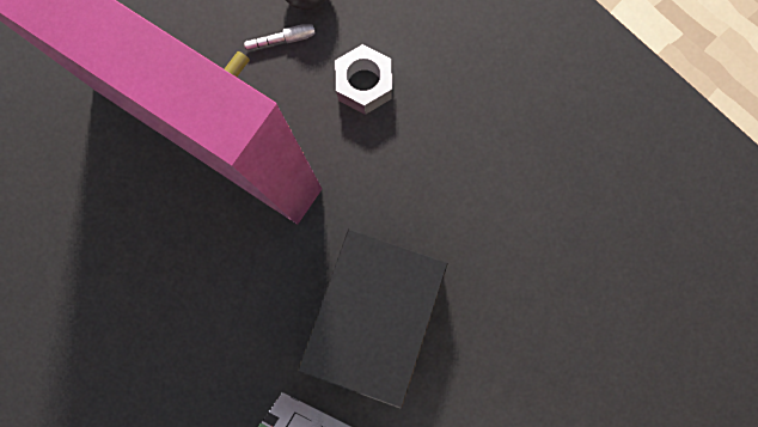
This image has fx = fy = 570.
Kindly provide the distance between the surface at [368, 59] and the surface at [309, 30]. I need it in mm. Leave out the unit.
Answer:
53
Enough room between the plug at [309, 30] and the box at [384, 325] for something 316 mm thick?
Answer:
No
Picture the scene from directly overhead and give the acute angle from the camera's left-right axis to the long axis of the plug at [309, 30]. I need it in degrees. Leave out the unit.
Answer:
15
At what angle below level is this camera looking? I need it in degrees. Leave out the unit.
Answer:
81
